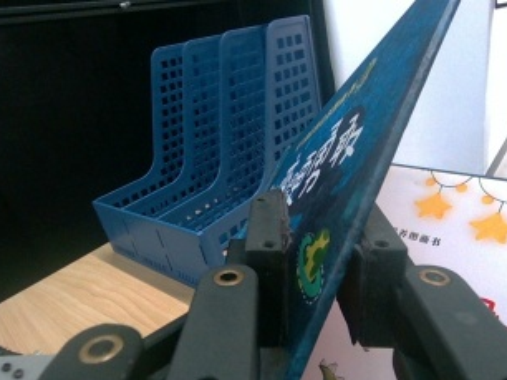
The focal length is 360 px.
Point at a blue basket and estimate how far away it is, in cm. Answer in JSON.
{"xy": [234, 93], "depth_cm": 50.2}
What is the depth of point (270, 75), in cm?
43.4
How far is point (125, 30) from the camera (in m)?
1.217
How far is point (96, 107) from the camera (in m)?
1.187
